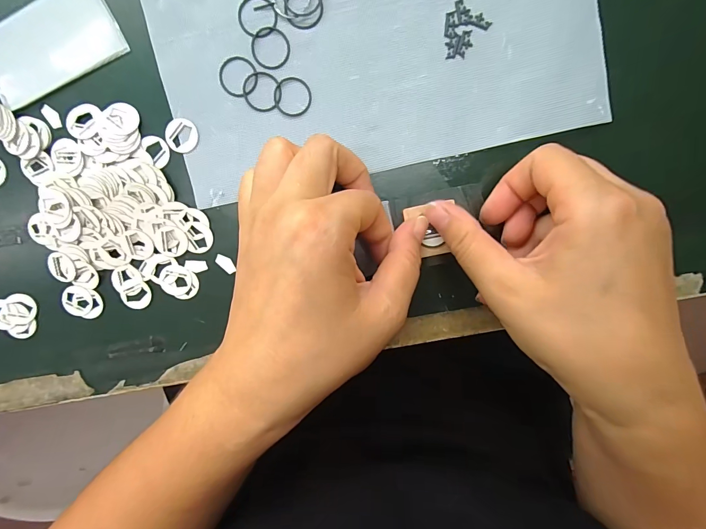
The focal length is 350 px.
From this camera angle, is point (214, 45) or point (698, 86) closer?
point (214, 45)

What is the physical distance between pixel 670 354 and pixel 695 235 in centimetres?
11.4

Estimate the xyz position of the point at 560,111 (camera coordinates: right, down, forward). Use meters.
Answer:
(0.112, -0.083, 0.193)

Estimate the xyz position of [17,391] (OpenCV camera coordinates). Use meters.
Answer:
(-0.206, 0.078, 0.217)

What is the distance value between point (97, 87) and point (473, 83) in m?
0.205

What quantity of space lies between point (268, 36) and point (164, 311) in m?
0.166

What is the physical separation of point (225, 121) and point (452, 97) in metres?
0.126

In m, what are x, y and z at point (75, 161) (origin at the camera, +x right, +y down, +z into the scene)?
(-0.155, -0.057, 0.197)

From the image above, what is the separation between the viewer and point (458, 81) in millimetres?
194

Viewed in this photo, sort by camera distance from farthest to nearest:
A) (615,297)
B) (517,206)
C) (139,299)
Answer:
(139,299) → (517,206) → (615,297)

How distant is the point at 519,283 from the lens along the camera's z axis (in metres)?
0.158

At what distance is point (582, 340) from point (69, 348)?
0.895 ft

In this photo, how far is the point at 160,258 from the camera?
0.675ft

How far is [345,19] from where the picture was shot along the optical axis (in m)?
0.189

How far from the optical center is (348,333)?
0.485ft

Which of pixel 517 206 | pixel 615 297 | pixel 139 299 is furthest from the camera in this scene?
pixel 139 299

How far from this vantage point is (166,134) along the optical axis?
19.7 cm

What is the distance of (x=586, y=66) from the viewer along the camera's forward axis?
0.629 feet

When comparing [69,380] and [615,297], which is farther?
[69,380]

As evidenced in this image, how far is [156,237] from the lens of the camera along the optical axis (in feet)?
0.661

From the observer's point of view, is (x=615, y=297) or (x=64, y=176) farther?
(x=64, y=176)

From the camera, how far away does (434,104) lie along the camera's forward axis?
19.6 centimetres
